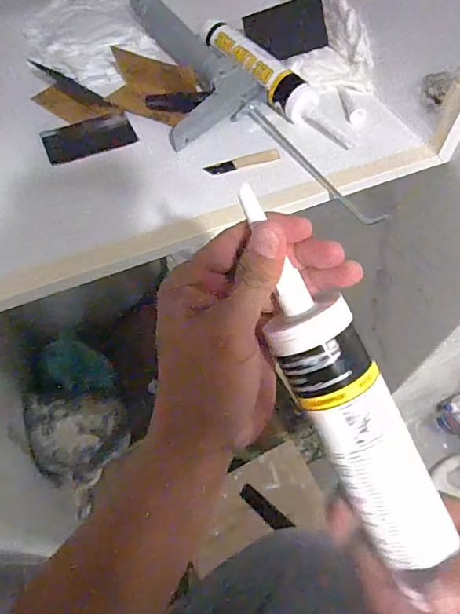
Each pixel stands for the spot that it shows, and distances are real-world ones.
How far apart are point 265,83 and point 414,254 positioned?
0.37m

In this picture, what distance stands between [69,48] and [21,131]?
18.8 cm

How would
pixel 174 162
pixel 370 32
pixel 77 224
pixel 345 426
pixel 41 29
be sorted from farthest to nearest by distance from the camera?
pixel 41 29 → pixel 370 32 → pixel 174 162 → pixel 77 224 → pixel 345 426

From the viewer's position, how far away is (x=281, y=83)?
0.61 meters

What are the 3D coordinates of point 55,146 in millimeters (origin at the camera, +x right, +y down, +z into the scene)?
(-225, -206, 579)

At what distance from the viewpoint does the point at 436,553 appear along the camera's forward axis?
25.5cm

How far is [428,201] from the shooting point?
696mm

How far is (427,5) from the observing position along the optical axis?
55.1 cm

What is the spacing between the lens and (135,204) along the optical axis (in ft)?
1.77

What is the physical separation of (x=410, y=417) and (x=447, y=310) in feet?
3.26

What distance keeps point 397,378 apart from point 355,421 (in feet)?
2.66

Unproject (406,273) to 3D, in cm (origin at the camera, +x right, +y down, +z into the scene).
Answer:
(31.2, -5.9, 79.8)

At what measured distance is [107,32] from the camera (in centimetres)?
70.3

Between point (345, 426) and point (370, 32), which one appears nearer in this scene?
point (345, 426)

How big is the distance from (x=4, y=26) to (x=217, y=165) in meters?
0.45

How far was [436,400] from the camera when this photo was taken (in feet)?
5.10

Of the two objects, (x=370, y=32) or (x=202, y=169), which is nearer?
(x=202, y=169)

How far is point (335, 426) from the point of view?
243 millimetres

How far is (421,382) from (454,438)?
0.695 feet

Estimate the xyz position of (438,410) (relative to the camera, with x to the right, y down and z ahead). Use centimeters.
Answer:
(72.0, 35.6, 155.6)

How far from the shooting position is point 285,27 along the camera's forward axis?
664 millimetres

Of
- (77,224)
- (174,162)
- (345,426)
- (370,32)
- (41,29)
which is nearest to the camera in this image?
(345,426)

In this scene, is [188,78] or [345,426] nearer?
[345,426]
